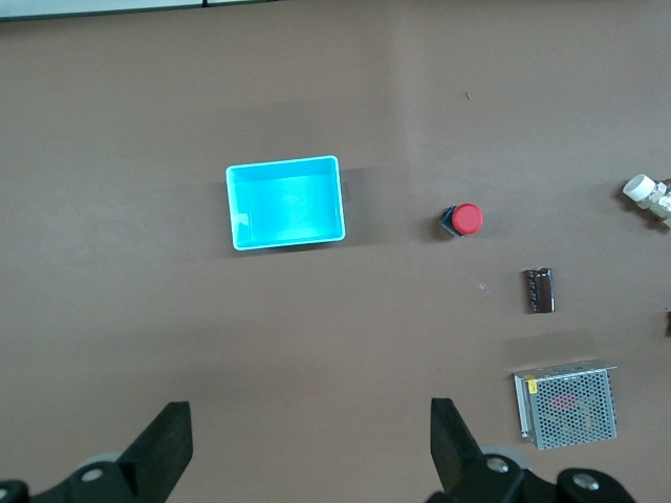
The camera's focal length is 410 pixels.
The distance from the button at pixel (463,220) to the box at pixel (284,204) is 9.8in.
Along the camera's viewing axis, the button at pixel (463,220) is 20.0in out.
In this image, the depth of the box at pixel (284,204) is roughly 23.1in.
